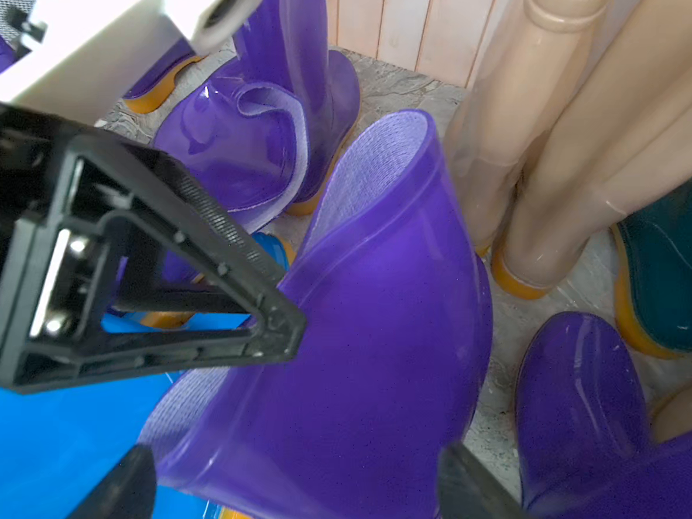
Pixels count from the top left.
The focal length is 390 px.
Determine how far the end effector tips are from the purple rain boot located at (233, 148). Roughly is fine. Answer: 27 cm
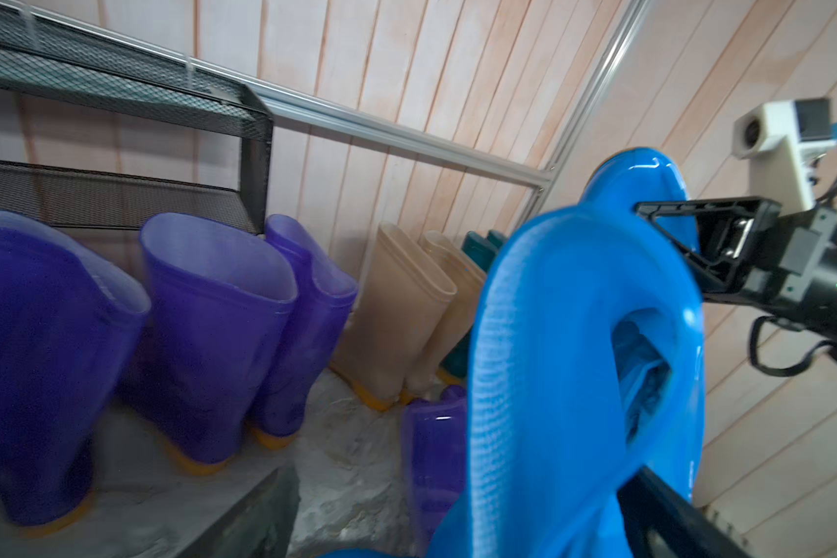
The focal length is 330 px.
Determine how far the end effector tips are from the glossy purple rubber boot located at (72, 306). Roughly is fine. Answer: 34 cm
